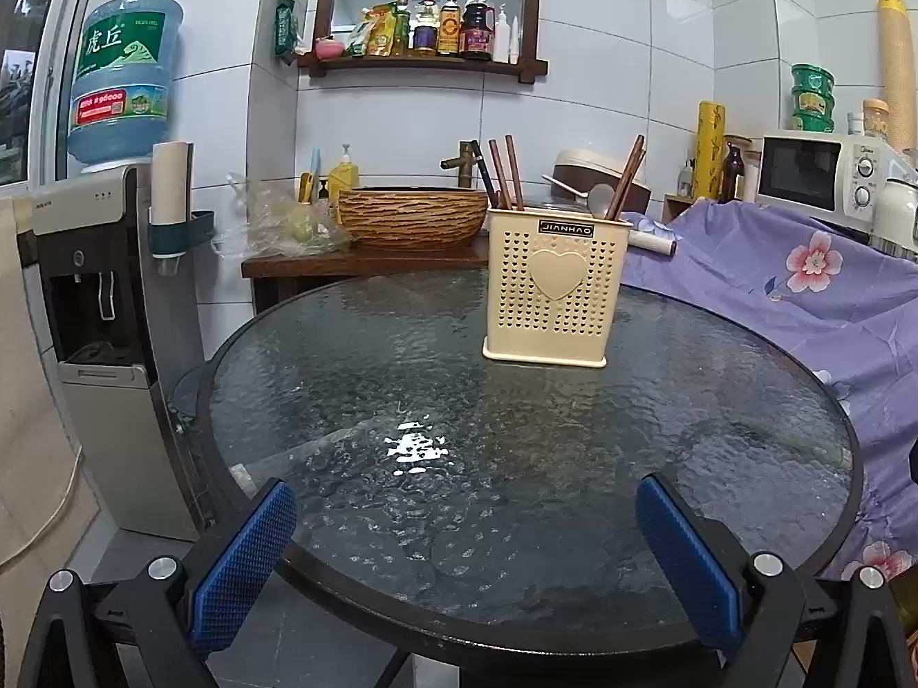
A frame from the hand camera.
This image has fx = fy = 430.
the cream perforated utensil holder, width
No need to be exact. I'd say 13 centimeters.
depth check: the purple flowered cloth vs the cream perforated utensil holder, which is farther the purple flowered cloth
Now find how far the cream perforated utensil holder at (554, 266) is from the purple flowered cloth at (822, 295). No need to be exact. It comes to 73 centimeters.
